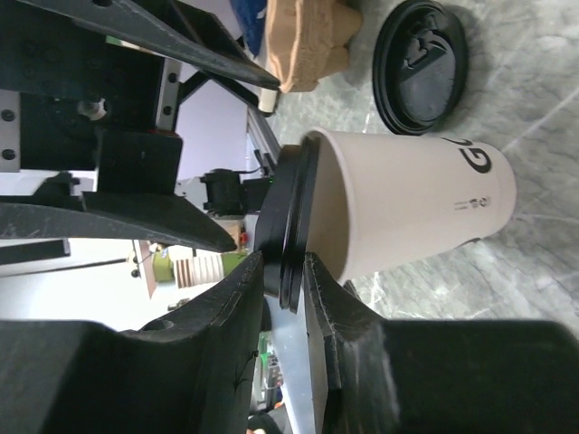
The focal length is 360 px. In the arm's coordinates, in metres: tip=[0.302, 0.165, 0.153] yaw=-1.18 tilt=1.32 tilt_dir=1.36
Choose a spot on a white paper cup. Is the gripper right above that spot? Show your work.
White paper cup: pixel (399, 199)
Where the gripper would land: (297, 257)
Error right in the image ≈ -0.002 m
Error up in the image ≈ 0.020 m
Image right, in the arm's axes = (cos(yaw), sin(yaw)) = (cos(-1.18), sin(-1.18)) = (0.381, -0.925)
Image up, in the arm's axes = (-sin(yaw), cos(yaw)) = (0.925, 0.381)
Move = error right * image right + error up * image up = -0.002 * (0.381, -0.925) + 0.020 * (0.925, 0.381) = (0.018, 0.009) m
Goal = tip + move = (0.302, 0.165) + (0.018, 0.009) = (0.320, 0.174) m
Length of the move = sqrt(0.018^2 + 0.009^2) = 0.02012 m
Lined up (within 0.02 m)? 0.02012 >= 0.02, so no
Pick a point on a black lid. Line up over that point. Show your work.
Black lid: pixel (421, 53)
Where the gripper would land: (297, 257)
Error right in the image ≈ -0.105 m, after correcting for the viewing angle (in raw pixels, the point is right of the landing spot)
Error up in the image ≈ 0.096 m
Image right, in the arm's axes = (cos(yaw), sin(yaw)) = (cos(-1.18), sin(-1.18)) = (0.381, -0.925)
Image up, in the arm's axes = (-sin(yaw), cos(yaw)) = (0.925, 0.381)
Move = error right * image right + error up * image up = -0.105 * (0.381, -0.925) + 0.096 * (0.925, 0.381) = (0.049, 0.134) m
Goal = tip + move = (0.302, 0.165) + (0.049, 0.134) = (0.351, 0.299) m
Length of the move = sqrt(0.049^2 + 0.134^2) = 0.143 m
Lined up already (within 0.02 m)? 0.143 >= 0.02, so no
